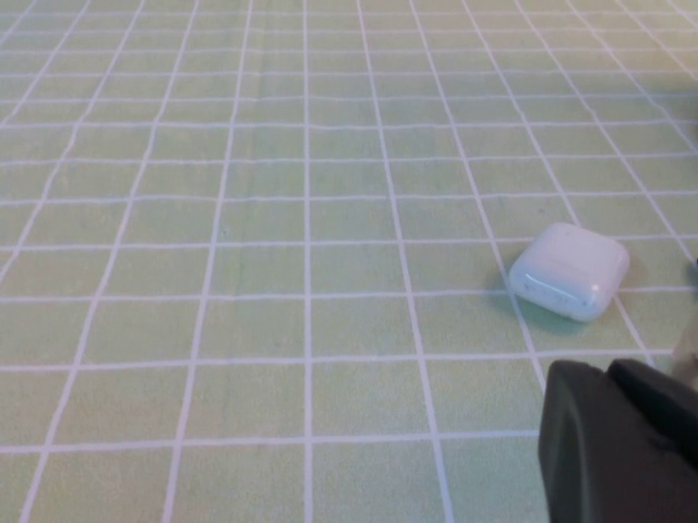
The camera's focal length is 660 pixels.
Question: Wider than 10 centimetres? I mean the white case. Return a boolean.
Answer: False

